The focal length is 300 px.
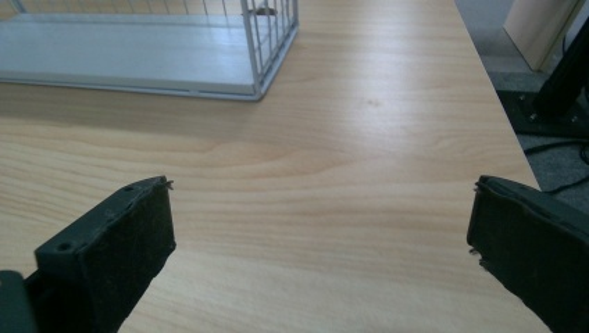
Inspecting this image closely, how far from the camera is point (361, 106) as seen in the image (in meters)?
0.240

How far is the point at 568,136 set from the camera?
1.213 meters

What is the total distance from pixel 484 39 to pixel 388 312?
2.180 meters

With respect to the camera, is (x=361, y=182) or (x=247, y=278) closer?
(x=247, y=278)

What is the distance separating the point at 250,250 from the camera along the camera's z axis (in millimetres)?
157

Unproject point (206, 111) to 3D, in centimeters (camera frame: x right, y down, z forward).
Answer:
(-7.2, -4.5, 24.9)

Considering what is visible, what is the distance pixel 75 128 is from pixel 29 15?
0.953 feet

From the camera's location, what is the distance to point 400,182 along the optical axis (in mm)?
182

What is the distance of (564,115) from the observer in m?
1.273

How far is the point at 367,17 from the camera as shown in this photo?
371 millimetres

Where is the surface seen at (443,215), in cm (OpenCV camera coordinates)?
(8.1, 2.7, 16.4)

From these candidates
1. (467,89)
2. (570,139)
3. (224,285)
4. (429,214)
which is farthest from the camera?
(570,139)

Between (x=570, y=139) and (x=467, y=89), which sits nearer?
(x=467, y=89)

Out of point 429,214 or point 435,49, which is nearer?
point 429,214

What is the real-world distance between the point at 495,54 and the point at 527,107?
1.731 ft

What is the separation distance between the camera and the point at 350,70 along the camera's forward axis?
28.3 cm

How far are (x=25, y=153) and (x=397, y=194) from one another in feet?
0.886

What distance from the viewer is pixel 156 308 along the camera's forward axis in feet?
0.456

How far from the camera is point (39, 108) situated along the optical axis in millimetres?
270

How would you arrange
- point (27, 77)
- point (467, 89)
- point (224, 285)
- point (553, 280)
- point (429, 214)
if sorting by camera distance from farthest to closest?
point (27, 77) > point (467, 89) > point (429, 214) > point (224, 285) > point (553, 280)

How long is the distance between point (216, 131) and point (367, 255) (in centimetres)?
14.4

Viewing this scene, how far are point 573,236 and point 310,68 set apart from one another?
0.256 meters

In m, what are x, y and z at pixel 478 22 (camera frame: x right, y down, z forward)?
(1.205, -0.937, 1.955)
